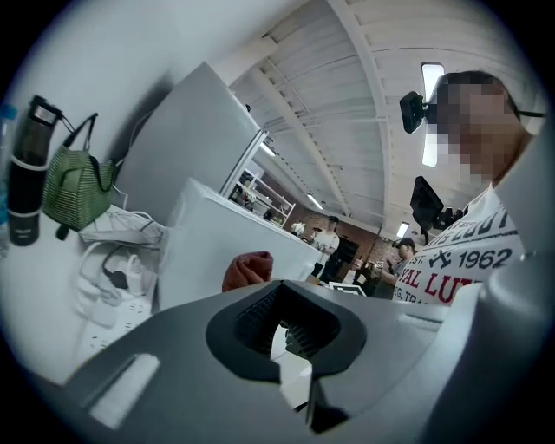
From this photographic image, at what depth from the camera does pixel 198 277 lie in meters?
0.20

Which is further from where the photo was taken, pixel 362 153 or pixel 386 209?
pixel 386 209

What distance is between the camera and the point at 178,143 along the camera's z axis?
0.44m

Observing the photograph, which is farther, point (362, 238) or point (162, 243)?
point (362, 238)

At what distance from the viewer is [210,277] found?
0.22 metres

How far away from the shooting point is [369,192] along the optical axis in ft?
9.73

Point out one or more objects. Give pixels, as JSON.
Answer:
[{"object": "cloth", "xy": [246, 269]}]

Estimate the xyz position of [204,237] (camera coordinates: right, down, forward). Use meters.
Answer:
(-0.114, 0.027, 0.185)

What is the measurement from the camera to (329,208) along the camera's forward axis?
14.042 ft

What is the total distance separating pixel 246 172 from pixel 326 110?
2.40 m

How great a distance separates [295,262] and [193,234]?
0.30 meters

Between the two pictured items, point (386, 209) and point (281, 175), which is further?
point (281, 175)

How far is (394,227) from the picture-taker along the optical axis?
333.3 centimetres

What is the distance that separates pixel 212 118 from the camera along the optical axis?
0.50 meters

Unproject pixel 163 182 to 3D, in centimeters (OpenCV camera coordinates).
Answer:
(-51.3, -16.7, 46.4)

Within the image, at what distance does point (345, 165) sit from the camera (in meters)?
2.61

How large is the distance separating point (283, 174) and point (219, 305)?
14.912ft

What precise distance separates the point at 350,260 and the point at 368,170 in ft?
9.12
